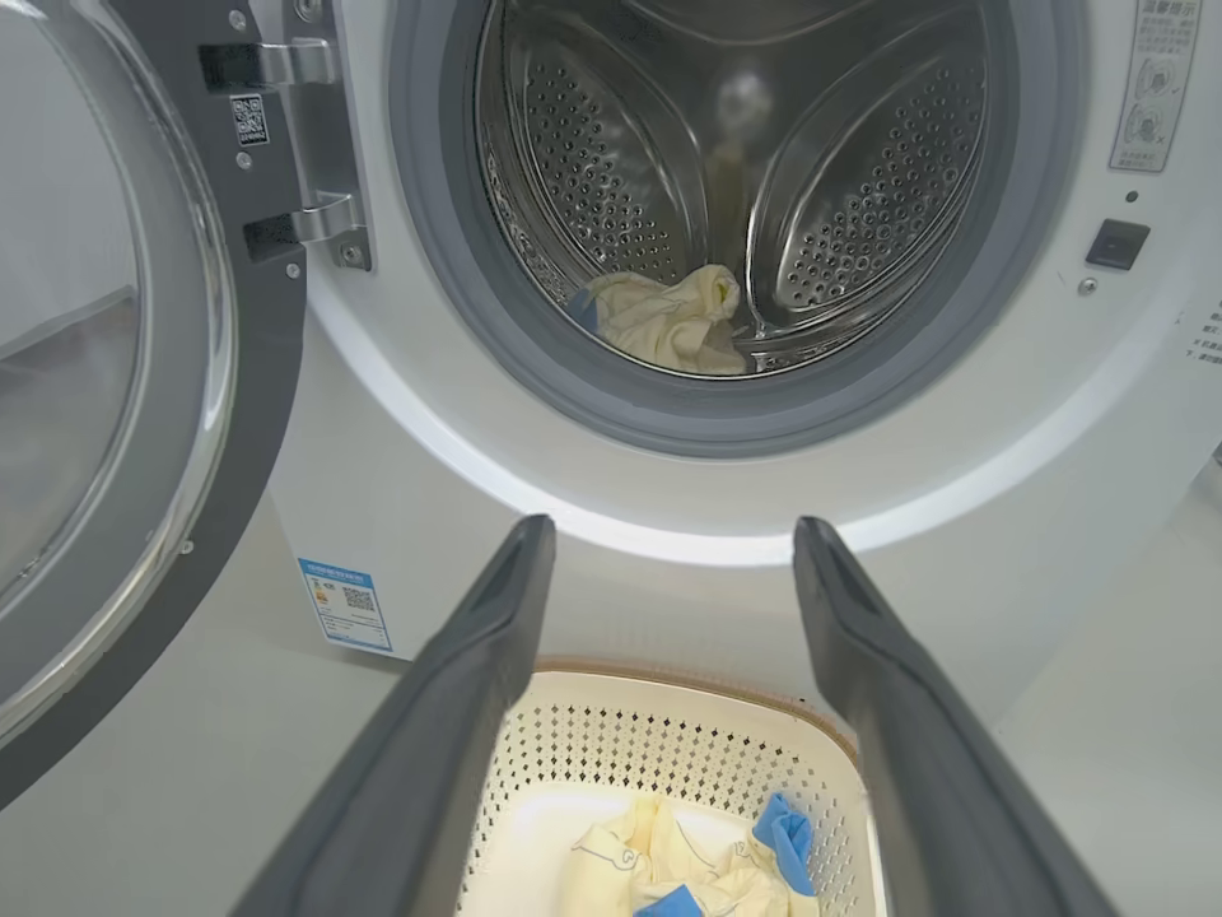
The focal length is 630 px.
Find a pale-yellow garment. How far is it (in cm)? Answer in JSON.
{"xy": [665, 322], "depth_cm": 40.8}
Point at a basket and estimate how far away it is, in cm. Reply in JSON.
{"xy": [607, 736], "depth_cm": 47.9}
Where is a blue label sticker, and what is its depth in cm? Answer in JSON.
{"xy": [343, 587], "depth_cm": 51.1}
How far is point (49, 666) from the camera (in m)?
0.184
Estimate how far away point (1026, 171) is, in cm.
27.7
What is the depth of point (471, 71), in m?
0.306
